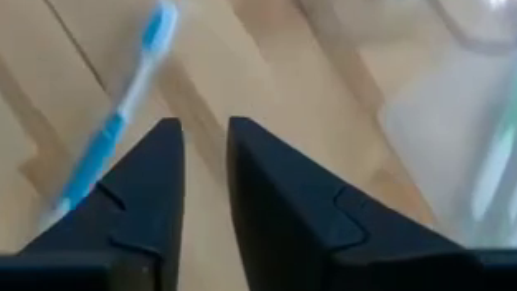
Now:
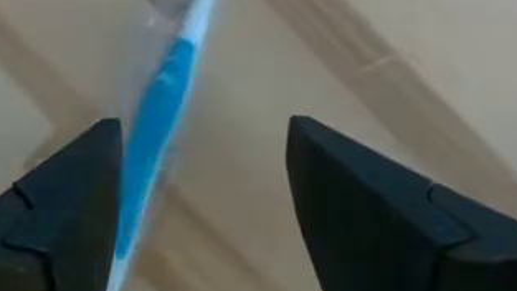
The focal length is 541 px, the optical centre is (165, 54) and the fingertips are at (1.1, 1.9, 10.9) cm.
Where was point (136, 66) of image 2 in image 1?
[89, 125]
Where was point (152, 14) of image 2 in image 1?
[103, 96]
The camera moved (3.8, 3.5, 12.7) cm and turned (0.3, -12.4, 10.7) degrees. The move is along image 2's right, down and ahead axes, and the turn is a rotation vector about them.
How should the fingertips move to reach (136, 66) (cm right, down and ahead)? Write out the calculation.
Same point in image 1: (89, 125)
Lens distortion: small
Corrected for the turn = (89, 125) rotated by (-0.3, 12.4, -10.7) degrees = (221, 129)
Disparity in x = 221 - 136 = 85 px
Pixels from centre = 221 - 165 = 56 px
Depth = (focal length * move right - pixels from centre * move ahead) / disparity = (541 * 3.8 - 56 * 12.7) / 85 = (2055.8 - 711.2) / 85 = 1344.6 / 85 = 15.8 cm
Right of the camera = (x - centre x) * depth / focal length = (136 - 165) * 15.8 / 541 = -0.8 cm
Down from the camera = (y - centre y) * depth / focal length = (66 - 54) * 15.8 / 541 = 0.4 cm
From the fingertips = (right, down, depth) - fingertips = (-0.8, 0.4, 15.8) - (1.1, 1.9, 10.9) = (-1.9, -1.5, 4.9) cm
Would the fingertips close on that exact spot? no
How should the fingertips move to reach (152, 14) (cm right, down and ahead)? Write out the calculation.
Same point in image 1: (103, 96)
Lens distortion: small
Corrected for the turn = (103, 96) rotated by (-0.3, 12.4, -10.7) degrees = (229, 99)
Disparity in y = 99 - 14 = 85 px
Pixels from centre = 99 - 54 = 45 px
Depth = (focal length * move down - pixels from centre * move ahead) / disparity = (541 * 3.5 - 45 * 12.7) / 85 = (1893.5 - 571.5) / 85 = 1322 / 85 = 15.6 cm
Right of the camera = (x - centre x) * depth / focal length = (152 - 165) * 15.6 / 541 = -0.4 cm
Down from the camera = (y - centre y) * depth / focal length = (14 - 54) * 15.6 / 541 = -1.2 cm
From the fingertips = (right, down, depth) - fingertips = (-0.4, -1.2, 15.6) - (1.1, 1.9, 10.9) = (-1.5, -3.1, 4.7) cm
Would the fingertips close on that exact spot? no
